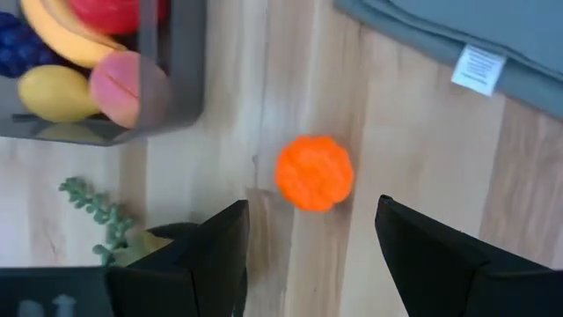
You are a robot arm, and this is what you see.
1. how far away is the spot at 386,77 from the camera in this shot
19.7 cm
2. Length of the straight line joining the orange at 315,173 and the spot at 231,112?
8.9 cm
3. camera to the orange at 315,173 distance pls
17.6 cm
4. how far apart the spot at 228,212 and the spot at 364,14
16.5 cm
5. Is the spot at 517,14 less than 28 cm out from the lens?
Yes
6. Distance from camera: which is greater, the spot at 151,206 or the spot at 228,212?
The spot at 151,206
